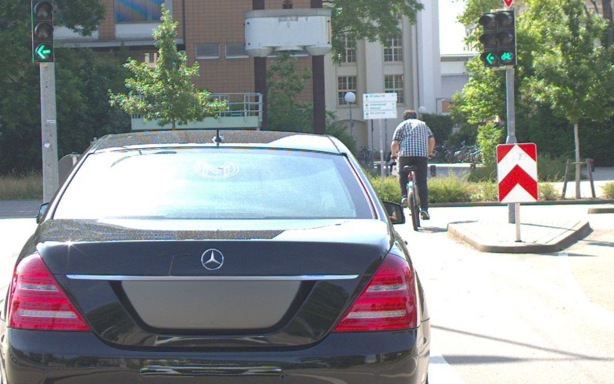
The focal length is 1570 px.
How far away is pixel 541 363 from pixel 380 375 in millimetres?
4859

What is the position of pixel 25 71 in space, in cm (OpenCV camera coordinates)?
(-1060, -449, 5890)

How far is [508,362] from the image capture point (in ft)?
35.1

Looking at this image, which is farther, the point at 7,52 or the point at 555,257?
the point at 7,52

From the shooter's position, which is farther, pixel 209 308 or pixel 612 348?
pixel 612 348

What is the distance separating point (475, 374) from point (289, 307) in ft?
14.3

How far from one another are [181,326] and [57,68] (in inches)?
2190

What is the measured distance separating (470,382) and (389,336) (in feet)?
12.6

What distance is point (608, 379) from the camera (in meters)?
9.99

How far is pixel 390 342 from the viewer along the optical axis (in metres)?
6.05

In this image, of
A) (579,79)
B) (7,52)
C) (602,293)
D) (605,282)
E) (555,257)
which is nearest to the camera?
(602,293)

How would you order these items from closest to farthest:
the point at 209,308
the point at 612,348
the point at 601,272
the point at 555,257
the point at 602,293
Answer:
the point at 209,308 < the point at 612,348 < the point at 602,293 < the point at 601,272 < the point at 555,257

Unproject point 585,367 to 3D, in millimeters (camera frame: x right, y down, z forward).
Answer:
(1837, 1143, 10453)

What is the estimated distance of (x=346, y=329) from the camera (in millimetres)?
6019

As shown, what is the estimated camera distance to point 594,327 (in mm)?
12644

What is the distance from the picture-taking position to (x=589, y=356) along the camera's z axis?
433 inches

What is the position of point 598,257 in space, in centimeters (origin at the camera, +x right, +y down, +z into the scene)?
(356, 79, 1935)

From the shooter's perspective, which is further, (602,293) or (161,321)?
(602,293)

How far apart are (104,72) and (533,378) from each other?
57.8 metres

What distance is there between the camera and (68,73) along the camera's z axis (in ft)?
200

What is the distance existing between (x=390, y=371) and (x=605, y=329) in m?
6.76

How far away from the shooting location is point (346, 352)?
594 cm

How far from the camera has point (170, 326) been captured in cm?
602
